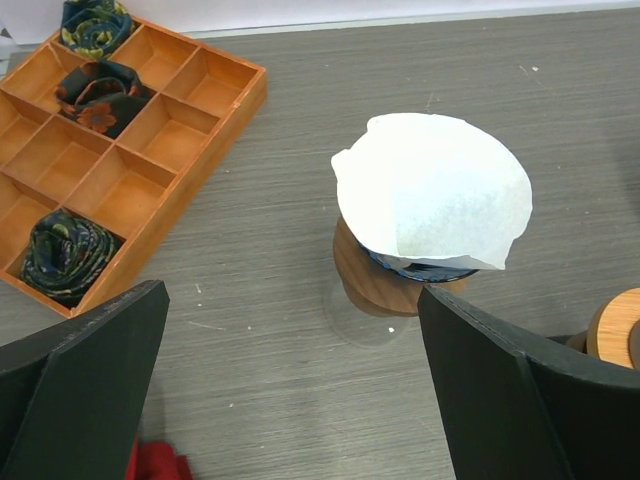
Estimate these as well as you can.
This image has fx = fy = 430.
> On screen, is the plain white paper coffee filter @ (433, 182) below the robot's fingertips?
no
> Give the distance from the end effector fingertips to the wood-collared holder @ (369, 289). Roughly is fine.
15 centimetres
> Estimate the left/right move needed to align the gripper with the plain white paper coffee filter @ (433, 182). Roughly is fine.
right by 9 centimetres
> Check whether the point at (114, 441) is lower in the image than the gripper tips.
yes
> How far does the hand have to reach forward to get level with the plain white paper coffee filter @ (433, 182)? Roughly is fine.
13 centimetres
